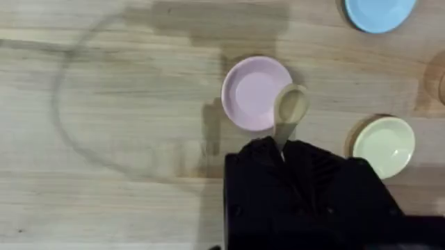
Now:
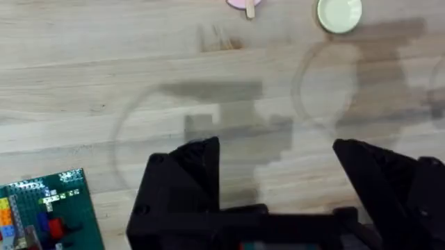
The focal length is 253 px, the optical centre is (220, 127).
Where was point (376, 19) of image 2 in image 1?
[423, 164]
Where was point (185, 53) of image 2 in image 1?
[152, 176]
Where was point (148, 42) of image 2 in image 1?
[97, 154]
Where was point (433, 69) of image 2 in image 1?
out of view
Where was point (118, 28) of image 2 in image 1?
[51, 129]
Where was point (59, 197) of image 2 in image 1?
out of view
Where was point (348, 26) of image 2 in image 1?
[386, 174]
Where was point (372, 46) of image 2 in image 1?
[406, 197]
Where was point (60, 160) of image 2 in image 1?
out of view
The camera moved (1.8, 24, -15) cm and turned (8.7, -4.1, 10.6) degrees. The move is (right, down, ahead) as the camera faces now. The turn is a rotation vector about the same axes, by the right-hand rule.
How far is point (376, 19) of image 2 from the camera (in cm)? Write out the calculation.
In image 1: (423, 164)
Lens distortion: small
Corrected for the turn = (423, 164) rotated by (-8.7, 4.1, -10.6) degrees = (467, 164)
Shift in y = 164 - 19 = 145 px
Pixels from centre = 164 - 127 = 37 px
Depth = (focal length * move down - pixels from centre * move ahead) / shift = (253 * 24 - 37 * (-15)) / 145 = (6072 - (-555)) / 145 = 6627 / 145 = 45.7 cm
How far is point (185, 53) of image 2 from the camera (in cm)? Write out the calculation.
In image 1: (152, 176)
Lens distortion: small
Corrected for the turn = (152, 176) rotated by (-8.7, 4.1, -10.6) degrees = (182, 227)
Shift in y = 227 - 53 = 174 px
Pixels from centre = 227 - 127 = 100 px
Depth = (focal length * move down - pixels from centre * move ahead) / shift = (253 * 24 - 100 * (-15)) / 174 = (6072 - (-1500)) / 174 = 7572 / 174 = 43.5 cm
